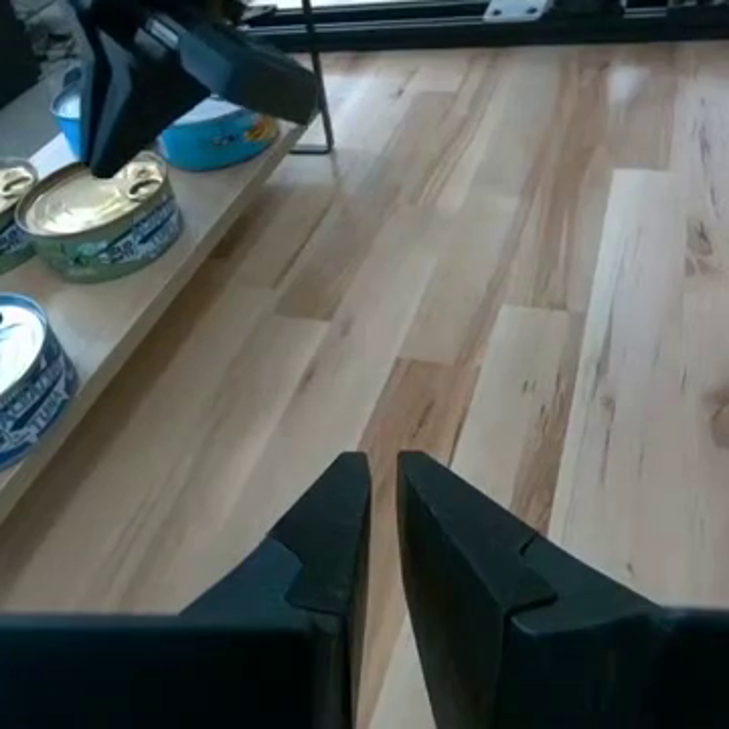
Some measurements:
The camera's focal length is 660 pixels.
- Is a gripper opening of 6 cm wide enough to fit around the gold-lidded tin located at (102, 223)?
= nope
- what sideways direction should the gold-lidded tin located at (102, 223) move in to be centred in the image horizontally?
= right
